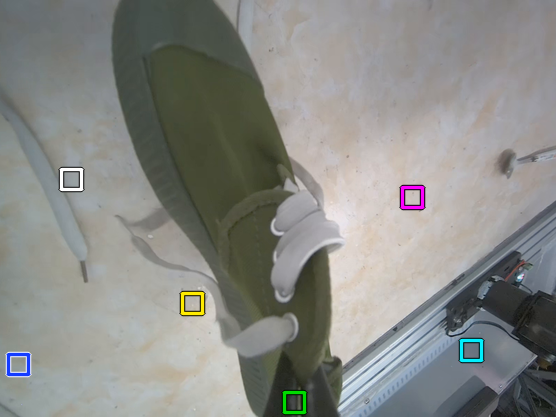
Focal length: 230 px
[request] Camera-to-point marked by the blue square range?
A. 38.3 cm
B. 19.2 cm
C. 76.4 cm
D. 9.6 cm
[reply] B
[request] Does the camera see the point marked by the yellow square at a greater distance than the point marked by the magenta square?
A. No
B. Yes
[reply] A
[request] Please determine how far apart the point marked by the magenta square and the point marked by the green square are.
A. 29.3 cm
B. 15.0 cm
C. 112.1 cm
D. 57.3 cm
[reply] A
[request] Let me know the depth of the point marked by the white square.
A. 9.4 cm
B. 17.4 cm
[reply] B
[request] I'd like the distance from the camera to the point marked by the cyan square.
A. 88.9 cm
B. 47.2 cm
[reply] B
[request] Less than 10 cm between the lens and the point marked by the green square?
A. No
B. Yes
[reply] B
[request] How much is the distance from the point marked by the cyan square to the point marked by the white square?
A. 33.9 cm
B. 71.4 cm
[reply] B
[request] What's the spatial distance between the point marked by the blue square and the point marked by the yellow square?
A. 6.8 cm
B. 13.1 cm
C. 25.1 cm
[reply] B
